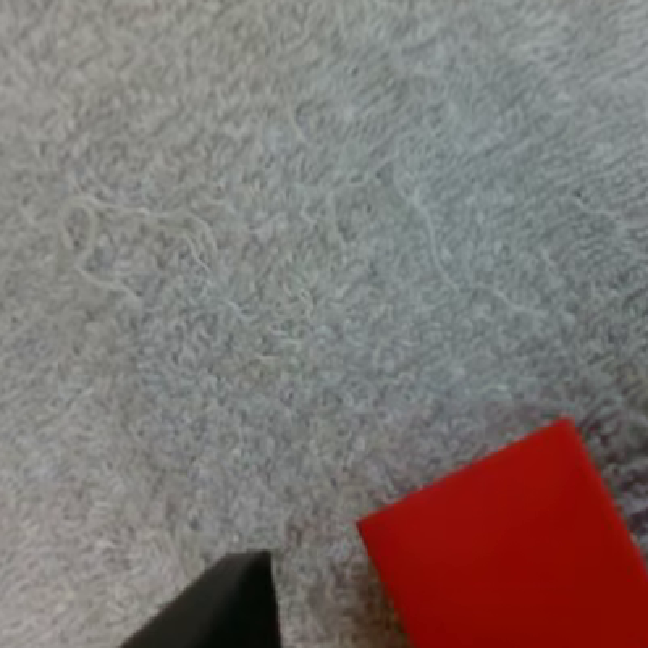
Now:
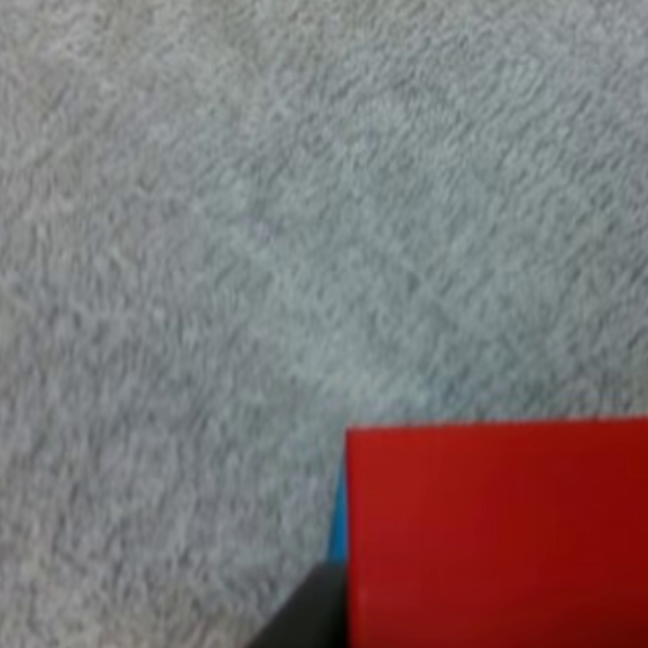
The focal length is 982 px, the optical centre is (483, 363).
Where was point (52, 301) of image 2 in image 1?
[475, 283]
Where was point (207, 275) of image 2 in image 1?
[620, 293]
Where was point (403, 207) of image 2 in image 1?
out of view
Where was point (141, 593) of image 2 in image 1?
hidden
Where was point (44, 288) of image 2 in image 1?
[470, 270]
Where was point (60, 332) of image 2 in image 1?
[478, 313]
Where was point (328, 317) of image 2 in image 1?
out of view
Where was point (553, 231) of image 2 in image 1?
out of view
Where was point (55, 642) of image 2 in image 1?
hidden
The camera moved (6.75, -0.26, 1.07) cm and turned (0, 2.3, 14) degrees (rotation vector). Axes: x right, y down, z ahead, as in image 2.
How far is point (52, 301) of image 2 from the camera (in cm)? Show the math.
Same point in image 1: (475, 283)
Lens distortion: small
With the camera's turn undone = (475, 283) rotated by (0, -2.3, -14) degrees = (417, 292)
Disparity in x = 417 - 52 = 365 px
Pixels from centre = 417 - 483 = -66 px
Depth = (focal length * move right - pixels from centre * move ahead) / disparity = (982 * 6.75 - (-66) * 1.07) / 365 = (6628.5 - (-70.62)) / 365 = 6699.12 / 365 = 18.4 cm
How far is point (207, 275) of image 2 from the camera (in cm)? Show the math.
Same point in image 1: (620, 293)
Lens distortion: small
With the camera's turn undone = (620, 293) rotated by (0, -2.3, -14) degrees = (560, 267)
Disparity in x = 560 - 207 = 353 px
Pixels from centre = 560 - 483 = 77 px
Depth = (focal length * move right - pixels from centre * move ahead) / disparity = (982 * 6.75 - 77 * 1.07) / 353 = (6628.5 - 82.39) / 353 = 6546.11 / 353 = 18.5 cm
